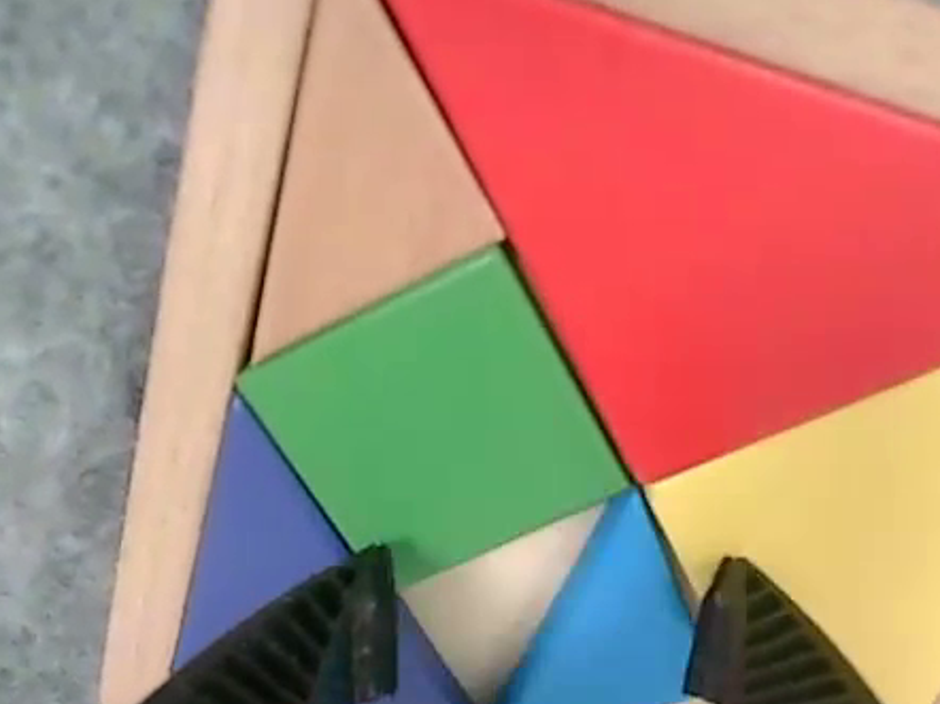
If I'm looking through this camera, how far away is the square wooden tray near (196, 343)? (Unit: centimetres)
about 12.5 cm

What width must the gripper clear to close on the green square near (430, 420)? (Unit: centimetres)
about 3.8 cm

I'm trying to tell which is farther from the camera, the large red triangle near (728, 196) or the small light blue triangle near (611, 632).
the small light blue triangle

